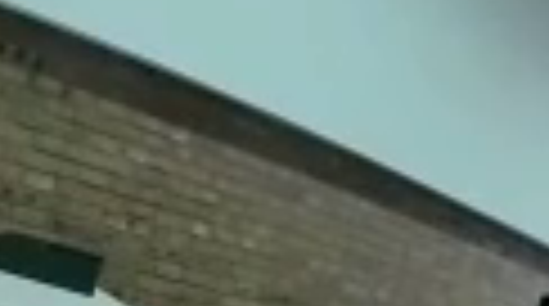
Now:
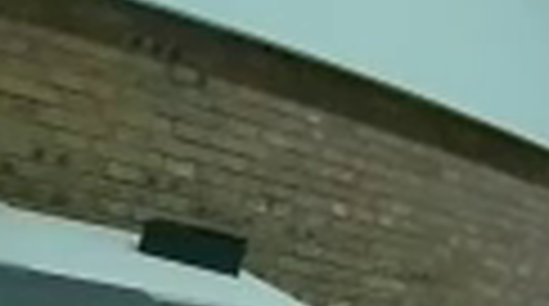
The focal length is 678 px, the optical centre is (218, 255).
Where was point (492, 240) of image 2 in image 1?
[352, 266]
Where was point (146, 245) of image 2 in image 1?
out of view
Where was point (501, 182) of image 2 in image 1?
[363, 208]
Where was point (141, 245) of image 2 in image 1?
out of view
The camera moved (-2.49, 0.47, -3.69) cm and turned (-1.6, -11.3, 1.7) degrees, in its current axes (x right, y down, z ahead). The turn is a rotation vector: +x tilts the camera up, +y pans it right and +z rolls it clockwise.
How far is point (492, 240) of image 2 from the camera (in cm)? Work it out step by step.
Match in image 1: (352, 266)
Lens distortion: too large to triangulate
Depth ~ 249.6 cm
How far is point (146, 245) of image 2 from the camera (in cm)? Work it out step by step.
Match in image 1: out of view, so can't triangulate
Depth ~ 149.2 cm
